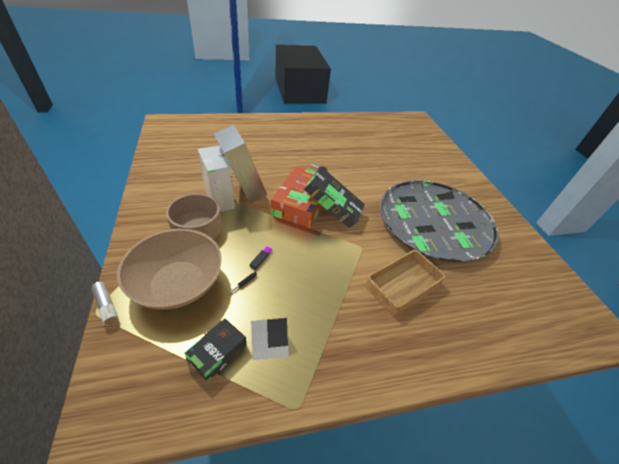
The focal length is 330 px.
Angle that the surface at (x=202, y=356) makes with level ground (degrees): 0
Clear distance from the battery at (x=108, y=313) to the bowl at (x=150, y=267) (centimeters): 3
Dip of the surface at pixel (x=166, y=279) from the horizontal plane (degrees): 0
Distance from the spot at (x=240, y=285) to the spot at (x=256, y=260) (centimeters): 5
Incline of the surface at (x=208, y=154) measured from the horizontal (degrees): 0
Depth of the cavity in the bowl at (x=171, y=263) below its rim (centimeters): 4
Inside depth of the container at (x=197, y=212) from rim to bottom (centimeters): 4
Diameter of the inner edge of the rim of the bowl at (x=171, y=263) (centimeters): 13
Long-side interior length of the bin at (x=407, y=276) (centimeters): 11
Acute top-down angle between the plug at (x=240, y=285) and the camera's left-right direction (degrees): 47
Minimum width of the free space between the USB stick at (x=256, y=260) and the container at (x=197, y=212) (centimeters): 8
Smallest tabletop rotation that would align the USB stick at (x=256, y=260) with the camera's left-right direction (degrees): 61
